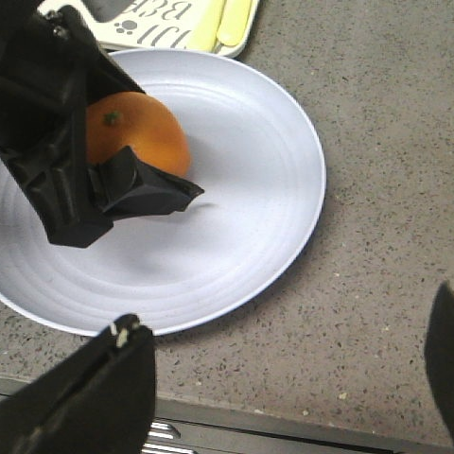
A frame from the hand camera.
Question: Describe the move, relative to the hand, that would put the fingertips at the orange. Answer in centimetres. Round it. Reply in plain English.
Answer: I'd say 9 cm left, 3 cm up and 18 cm forward.

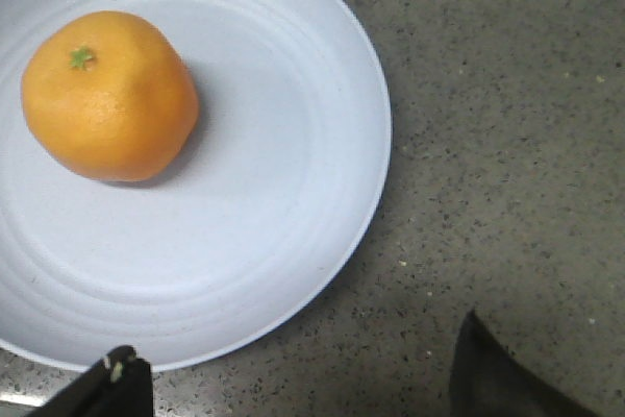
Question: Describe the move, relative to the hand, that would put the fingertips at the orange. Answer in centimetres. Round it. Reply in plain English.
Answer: I'd say 8 cm left, 5 cm up and 12 cm forward.

